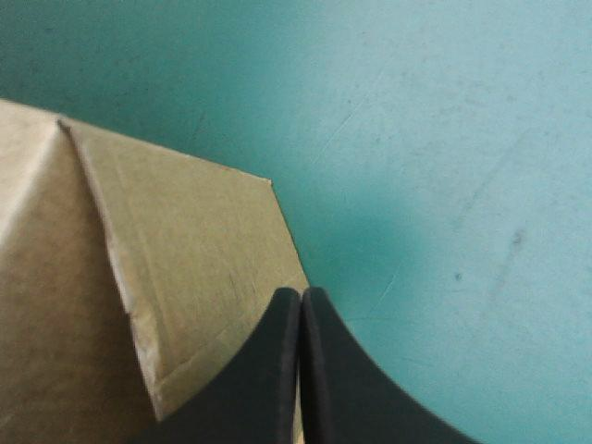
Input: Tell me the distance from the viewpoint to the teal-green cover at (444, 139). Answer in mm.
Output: 252 millimeters
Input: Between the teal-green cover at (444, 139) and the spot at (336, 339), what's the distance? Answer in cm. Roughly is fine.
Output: 19 centimeters
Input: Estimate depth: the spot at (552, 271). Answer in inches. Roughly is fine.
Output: 10 inches
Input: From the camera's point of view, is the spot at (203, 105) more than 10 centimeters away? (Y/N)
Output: Y
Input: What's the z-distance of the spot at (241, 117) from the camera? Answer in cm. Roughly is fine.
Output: 27 centimeters
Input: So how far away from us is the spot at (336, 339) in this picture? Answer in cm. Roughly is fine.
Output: 9 centimeters
